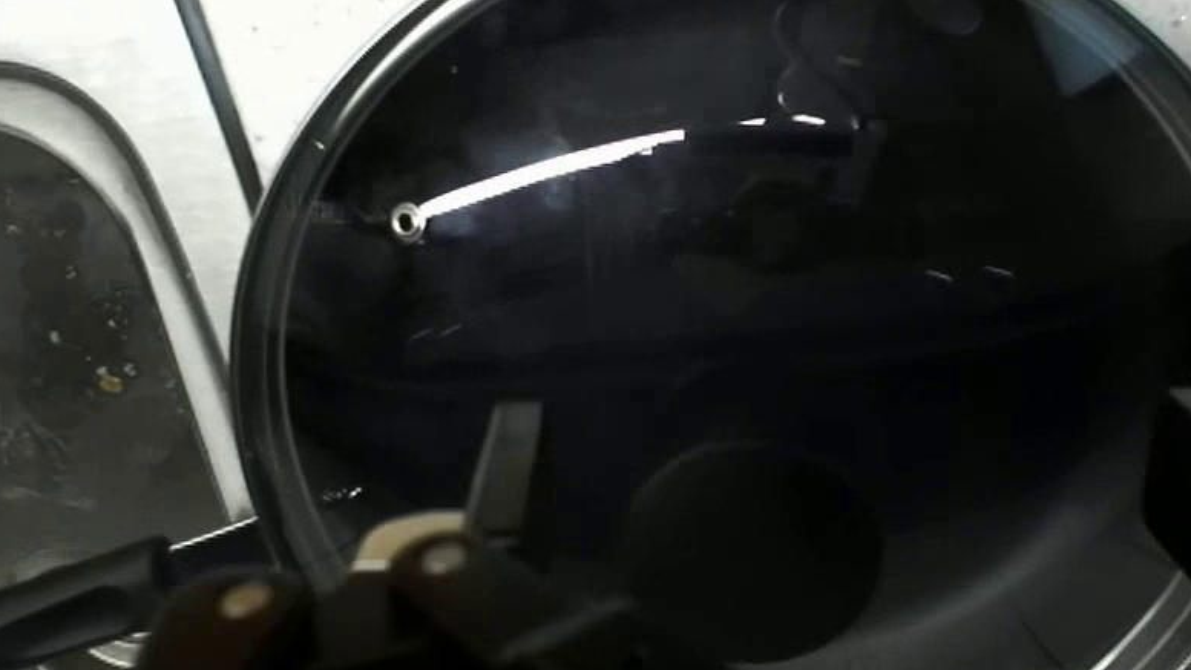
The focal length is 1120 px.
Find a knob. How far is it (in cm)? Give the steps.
Pixel: (757, 551)
Edges: (640, 487), (860, 615)
Size in the image = sqrt((860 - 640)**2 + (615 - 487)**2) = 255 px
Real size ~ 5.6 cm
Distance from the camera = focal length * real size / size in the image = 1120 * 5.6 / 255 = 24.6 cm
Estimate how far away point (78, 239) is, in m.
0.502
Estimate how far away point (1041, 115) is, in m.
0.314
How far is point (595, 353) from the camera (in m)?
0.357
